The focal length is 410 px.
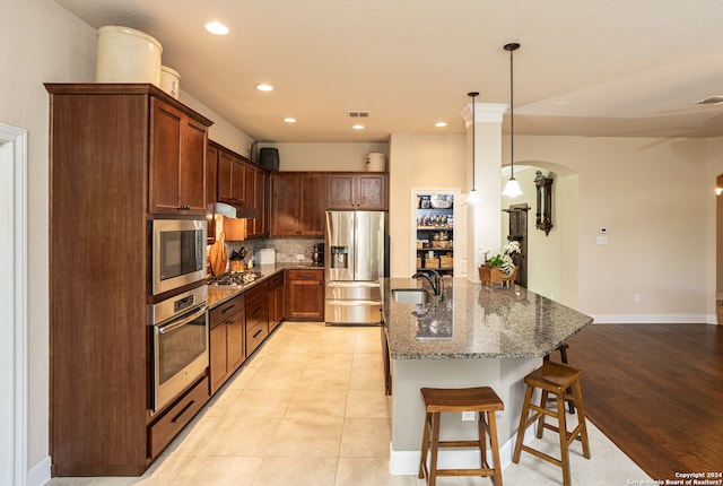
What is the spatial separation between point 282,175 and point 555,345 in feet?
16.2

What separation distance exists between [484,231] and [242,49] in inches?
118

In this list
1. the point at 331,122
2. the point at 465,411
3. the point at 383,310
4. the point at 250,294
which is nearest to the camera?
the point at 465,411

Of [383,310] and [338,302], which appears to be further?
[338,302]

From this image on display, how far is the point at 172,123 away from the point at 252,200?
112 inches

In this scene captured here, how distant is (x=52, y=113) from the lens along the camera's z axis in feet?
7.42

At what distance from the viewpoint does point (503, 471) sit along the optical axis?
7.86ft

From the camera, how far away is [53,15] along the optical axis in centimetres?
232

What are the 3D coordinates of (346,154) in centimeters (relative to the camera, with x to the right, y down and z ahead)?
(-24, -141, 646)

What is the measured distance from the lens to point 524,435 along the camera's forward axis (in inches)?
104

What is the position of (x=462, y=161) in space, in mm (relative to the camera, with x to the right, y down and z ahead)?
(1446, -1171, 5812)

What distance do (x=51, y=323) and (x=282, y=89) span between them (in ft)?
8.86

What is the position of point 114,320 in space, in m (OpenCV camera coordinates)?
(-1.40, 0.44, 2.31)

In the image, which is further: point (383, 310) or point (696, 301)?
point (696, 301)

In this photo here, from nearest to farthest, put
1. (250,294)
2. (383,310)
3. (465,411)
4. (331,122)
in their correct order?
(465,411) < (383,310) < (250,294) < (331,122)

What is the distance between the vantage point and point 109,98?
225cm

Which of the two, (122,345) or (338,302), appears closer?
(122,345)

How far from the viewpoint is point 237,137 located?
18.4 ft

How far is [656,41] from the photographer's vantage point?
111 inches

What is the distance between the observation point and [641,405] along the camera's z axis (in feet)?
10.9

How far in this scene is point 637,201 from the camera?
6.01 m

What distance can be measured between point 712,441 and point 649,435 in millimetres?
378

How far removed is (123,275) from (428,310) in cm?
195
